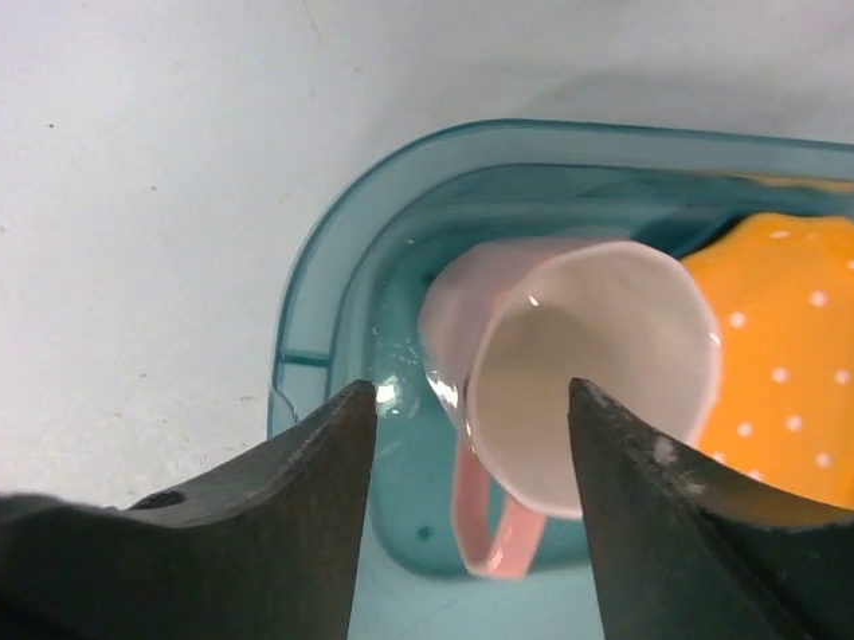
Right now, the glossy orange plate at (814, 364) is 238mm from the gripper tips.
